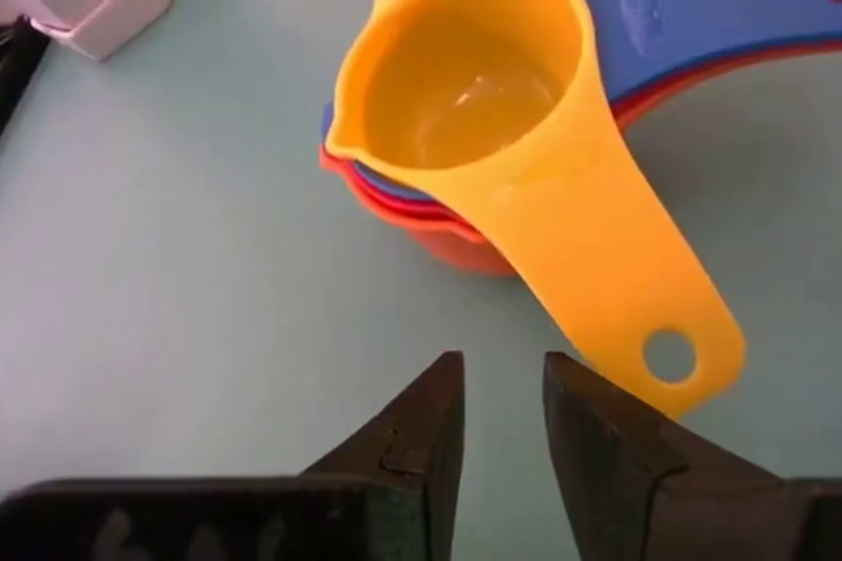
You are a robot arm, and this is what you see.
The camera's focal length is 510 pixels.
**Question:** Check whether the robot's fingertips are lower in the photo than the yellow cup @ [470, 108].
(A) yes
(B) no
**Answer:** A

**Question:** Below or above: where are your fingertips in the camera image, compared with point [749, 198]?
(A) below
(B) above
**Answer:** A

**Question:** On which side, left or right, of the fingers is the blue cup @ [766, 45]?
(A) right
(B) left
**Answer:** A

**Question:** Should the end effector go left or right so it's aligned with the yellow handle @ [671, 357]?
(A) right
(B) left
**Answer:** A

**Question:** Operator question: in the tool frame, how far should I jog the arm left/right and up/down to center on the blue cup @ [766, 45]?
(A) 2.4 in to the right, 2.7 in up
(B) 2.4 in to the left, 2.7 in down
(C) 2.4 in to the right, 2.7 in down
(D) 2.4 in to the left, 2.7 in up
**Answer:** A

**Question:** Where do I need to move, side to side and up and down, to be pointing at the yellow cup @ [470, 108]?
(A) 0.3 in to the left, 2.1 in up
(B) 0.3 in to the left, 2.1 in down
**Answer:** A

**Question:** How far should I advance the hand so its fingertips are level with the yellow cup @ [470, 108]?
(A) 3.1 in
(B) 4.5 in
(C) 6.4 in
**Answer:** A

